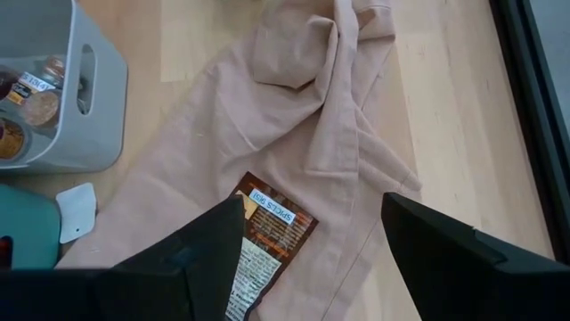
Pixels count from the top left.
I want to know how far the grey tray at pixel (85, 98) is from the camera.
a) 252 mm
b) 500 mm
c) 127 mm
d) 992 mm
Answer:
a
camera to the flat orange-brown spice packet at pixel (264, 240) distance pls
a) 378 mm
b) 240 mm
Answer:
b
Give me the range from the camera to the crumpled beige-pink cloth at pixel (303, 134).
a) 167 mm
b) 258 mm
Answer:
b
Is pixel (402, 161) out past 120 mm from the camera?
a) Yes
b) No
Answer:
a
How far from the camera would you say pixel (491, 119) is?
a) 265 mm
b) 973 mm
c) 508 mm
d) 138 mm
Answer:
a
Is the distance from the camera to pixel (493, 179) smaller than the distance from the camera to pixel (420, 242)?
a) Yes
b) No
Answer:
b
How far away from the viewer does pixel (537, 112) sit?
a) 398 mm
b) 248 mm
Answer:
b
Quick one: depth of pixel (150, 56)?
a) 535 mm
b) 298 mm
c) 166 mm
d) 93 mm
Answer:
b
